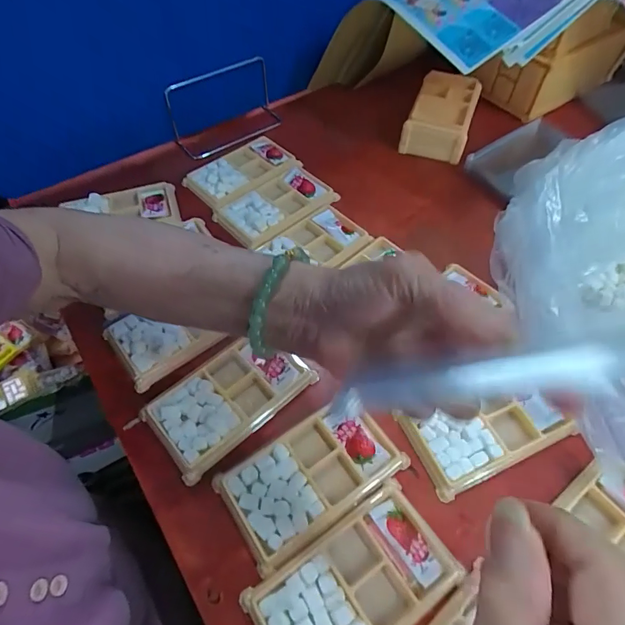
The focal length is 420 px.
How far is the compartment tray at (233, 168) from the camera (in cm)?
53.9
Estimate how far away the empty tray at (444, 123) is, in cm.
57.8
